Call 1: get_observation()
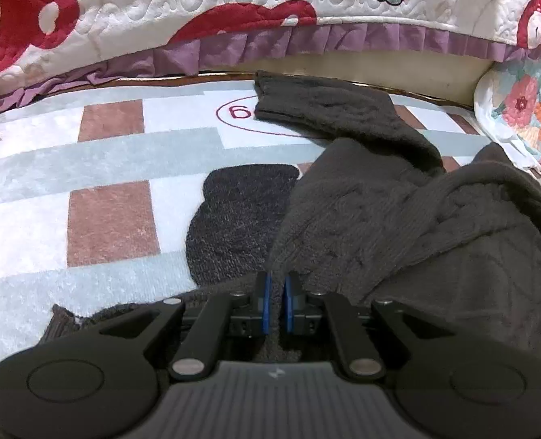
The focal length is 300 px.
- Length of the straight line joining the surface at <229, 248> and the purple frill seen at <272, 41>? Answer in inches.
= 12
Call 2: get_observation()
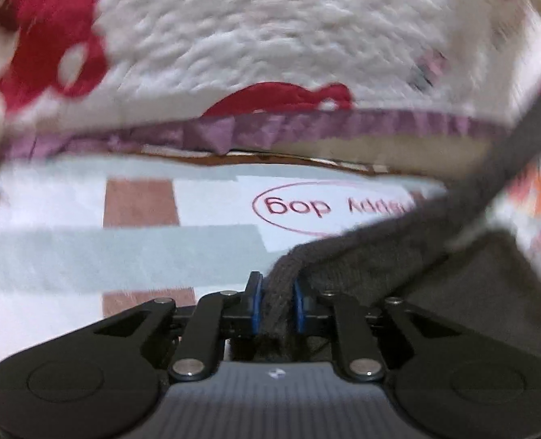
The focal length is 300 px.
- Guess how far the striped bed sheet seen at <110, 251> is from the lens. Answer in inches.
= 9
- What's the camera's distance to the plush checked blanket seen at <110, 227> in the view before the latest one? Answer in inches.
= 8
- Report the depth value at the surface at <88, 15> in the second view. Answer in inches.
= 8
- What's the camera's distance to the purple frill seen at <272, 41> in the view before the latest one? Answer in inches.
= 14
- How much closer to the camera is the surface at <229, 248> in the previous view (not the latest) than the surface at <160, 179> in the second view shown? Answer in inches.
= 4
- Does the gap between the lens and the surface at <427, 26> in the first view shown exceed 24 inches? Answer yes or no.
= No
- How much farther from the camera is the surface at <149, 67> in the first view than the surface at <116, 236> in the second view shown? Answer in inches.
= 3
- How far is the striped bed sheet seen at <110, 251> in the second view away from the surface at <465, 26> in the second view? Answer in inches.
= 22
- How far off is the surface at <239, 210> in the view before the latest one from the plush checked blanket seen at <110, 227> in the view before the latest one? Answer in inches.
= 4
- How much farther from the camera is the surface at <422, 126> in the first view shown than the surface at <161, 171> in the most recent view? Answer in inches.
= 4
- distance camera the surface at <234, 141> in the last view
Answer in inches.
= 14
